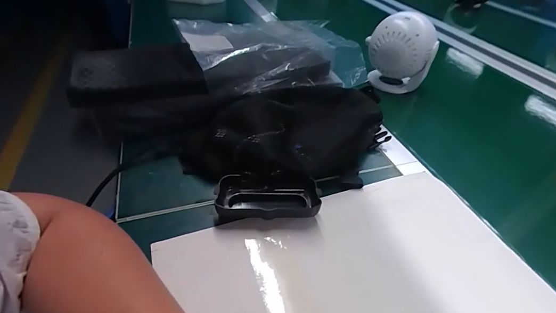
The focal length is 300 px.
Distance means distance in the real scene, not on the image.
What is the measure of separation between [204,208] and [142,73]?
25.5 cm

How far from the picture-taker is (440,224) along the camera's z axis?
341 millimetres

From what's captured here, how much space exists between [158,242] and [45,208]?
0.328 feet

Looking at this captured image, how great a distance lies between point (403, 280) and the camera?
294mm

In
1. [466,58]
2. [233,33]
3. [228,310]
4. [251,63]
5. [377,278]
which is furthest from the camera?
[466,58]

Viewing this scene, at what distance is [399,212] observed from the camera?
346 millimetres

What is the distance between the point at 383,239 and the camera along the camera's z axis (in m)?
0.323

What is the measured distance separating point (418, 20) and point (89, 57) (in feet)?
1.714

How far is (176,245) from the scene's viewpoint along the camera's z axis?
305 millimetres

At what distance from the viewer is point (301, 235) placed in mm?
322

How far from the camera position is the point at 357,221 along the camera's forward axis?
1.111 feet

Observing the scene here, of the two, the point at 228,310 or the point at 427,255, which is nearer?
the point at 228,310

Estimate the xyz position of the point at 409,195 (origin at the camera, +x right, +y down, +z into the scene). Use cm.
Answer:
(15.9, 4.7, 36.7)

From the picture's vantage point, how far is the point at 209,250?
0.305 metres

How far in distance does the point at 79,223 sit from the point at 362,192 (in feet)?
0.961

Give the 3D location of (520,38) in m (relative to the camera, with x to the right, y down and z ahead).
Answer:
(0.896, -0.437, 1.127)

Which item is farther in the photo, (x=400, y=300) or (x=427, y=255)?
(x=427, y=255)

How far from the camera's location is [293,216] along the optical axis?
0.324 meters

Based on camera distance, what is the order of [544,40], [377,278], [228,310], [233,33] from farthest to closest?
[544,40] → [233,33] → [377,278] → [228,310]

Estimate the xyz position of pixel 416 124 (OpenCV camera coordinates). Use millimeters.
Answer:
(297, -68, 653)

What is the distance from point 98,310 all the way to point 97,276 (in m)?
0.025

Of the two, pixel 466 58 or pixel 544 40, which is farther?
pixel 544 40

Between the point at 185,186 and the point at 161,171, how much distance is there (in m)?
0.041
